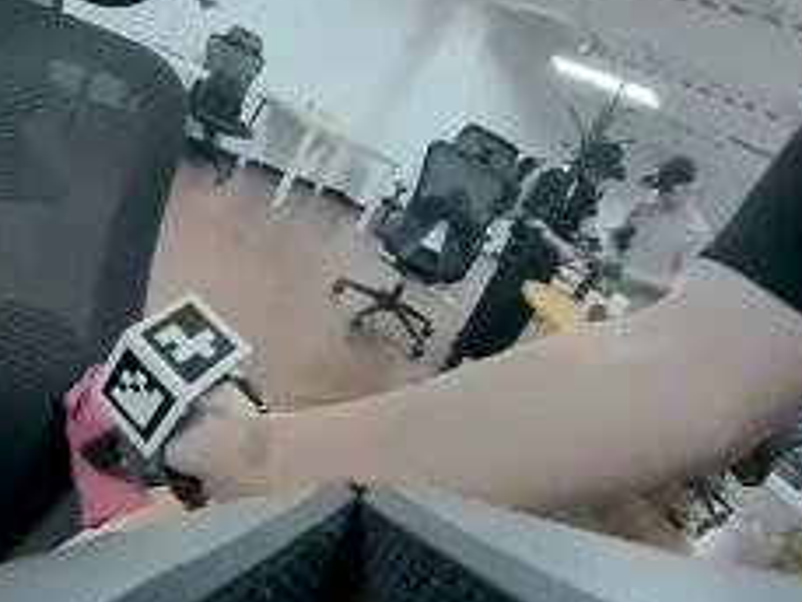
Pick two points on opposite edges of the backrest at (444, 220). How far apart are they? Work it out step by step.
Physical span ~ 58.5 cm
Edge pixels: (421, 266), (478, 157)
Span in the image = sqrt((478 - 421)**2 + (266 - 157)**2) = 123 px
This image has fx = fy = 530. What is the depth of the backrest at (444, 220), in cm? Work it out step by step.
Depth = focal length * physical span / span in the image = 530 * 58.5 / 123 = 252.1 cm
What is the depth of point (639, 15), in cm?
352.1
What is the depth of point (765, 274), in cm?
24.2
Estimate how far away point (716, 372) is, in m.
0.24
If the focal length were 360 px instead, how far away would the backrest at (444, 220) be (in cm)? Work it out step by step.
Depth = focal length * physical span / span in the image = 360 * 58.5 / 123 = 171.2 cm
